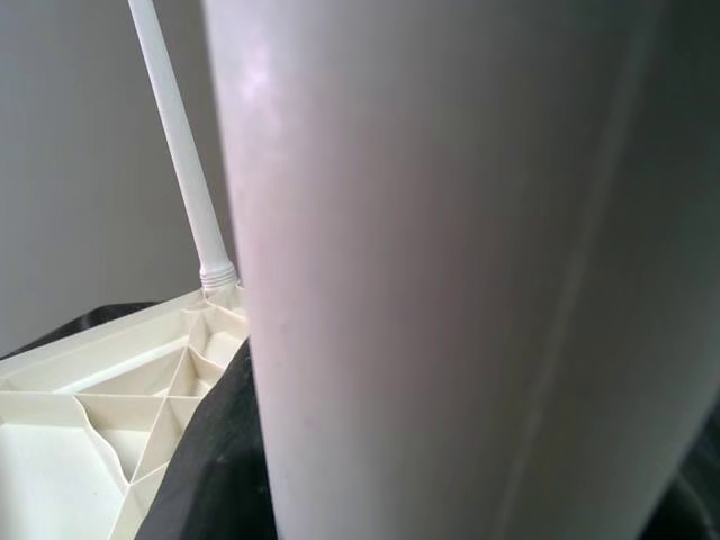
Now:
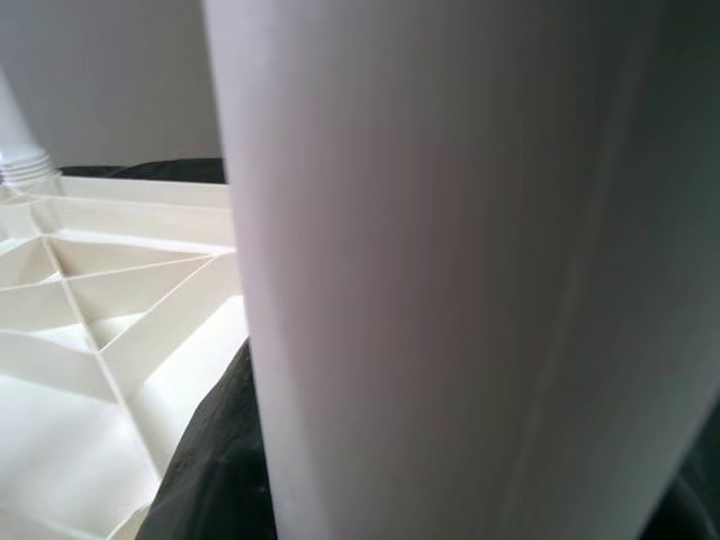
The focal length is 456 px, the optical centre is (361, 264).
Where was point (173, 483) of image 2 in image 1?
on the gripper
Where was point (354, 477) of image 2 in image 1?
out of view
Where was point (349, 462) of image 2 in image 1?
out of view
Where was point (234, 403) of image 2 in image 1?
on the gripper
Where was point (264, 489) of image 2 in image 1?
on the gripper
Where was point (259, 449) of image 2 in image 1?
on the gripper
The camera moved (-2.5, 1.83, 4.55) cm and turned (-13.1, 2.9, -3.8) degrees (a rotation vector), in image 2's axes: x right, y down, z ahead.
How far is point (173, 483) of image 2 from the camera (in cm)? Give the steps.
In image 1: it moves with the camera, so can't triangulate
Depth ≈ 5.6 cm
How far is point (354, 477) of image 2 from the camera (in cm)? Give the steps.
In image 1: out of view, so can't triangulate
Depth ≈ 6.0 cm
